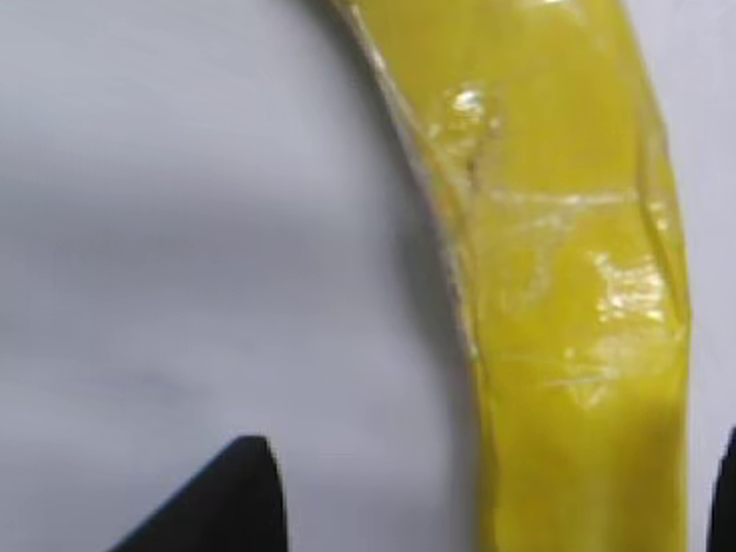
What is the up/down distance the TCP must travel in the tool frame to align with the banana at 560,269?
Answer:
28 millimetres up.
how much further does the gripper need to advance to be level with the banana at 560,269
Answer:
11 millimetres.
